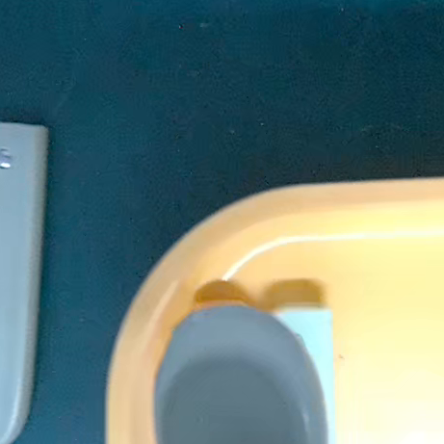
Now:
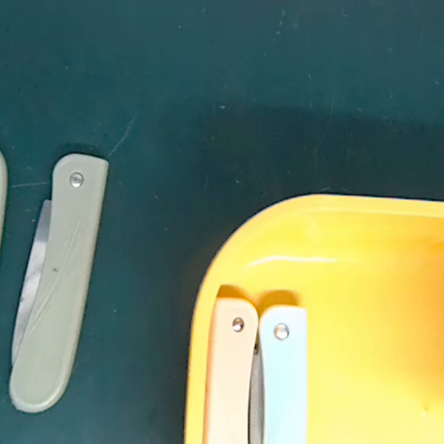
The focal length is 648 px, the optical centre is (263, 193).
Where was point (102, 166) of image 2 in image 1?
[37, 134]
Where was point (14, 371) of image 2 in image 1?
out of view
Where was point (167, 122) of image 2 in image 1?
[126, 57]
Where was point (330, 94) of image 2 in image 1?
out of view
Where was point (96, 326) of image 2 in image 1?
[60, 339]
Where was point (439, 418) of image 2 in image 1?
out of view
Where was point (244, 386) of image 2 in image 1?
hidden
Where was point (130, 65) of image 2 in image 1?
out of view
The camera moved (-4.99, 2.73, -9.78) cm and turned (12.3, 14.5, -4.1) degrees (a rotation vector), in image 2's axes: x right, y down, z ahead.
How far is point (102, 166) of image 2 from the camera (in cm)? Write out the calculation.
Match in image 1: (37, 134)
Lens distortion: small
With the camera's turn undone = (37, 134) rotated by (-12.3, -14.5, 4.1) degrees = (-170, 251)
Shift in x = -170 − 102 = -272 px
Pixels from centre = -170 − 263 = -433 px
Depth = (focal length × move right − pixels from centre × move ahead) / shift = (648 × (-4.99) − (-433) × (-9.78)) / (-272) = (-3233.52 − 4234.74) / (-272) = -7468.26 / (-272) = 27.5 cm
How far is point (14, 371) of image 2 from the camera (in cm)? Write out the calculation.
Match in image 1: out of view, so can't triangulate
Depth by eye ≈ 25.5 cm
